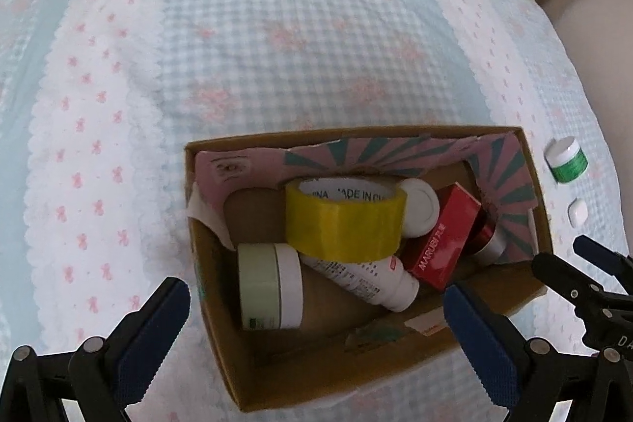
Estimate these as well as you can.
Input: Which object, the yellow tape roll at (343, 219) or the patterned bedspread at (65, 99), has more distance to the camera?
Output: The patterned bedspread, it's more distant.
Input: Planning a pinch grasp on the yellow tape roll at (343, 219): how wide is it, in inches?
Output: I'd estimate 3.4 in.
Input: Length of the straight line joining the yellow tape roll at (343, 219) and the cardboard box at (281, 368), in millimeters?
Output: Best guess: 126 mm.
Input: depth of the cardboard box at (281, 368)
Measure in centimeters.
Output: 20.6 cm.
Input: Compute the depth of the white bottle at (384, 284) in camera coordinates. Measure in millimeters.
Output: Close to 236 mm.
